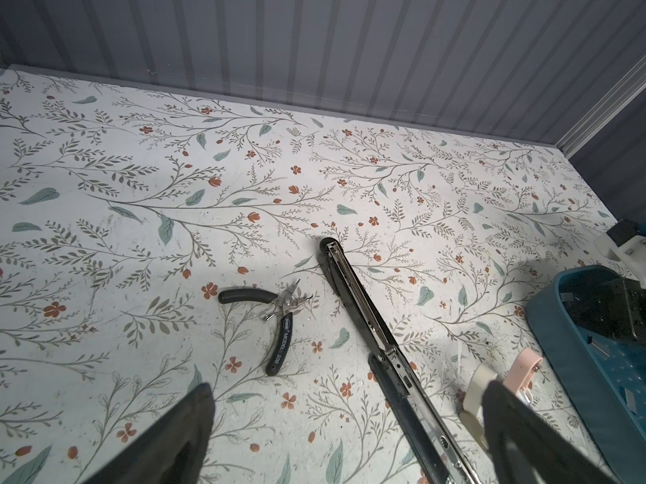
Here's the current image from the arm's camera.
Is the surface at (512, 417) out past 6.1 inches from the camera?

No.

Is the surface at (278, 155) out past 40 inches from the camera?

No.

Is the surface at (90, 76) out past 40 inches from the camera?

No.

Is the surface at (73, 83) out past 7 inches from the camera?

Yes.

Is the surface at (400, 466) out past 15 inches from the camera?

No.

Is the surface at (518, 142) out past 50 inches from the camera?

No.

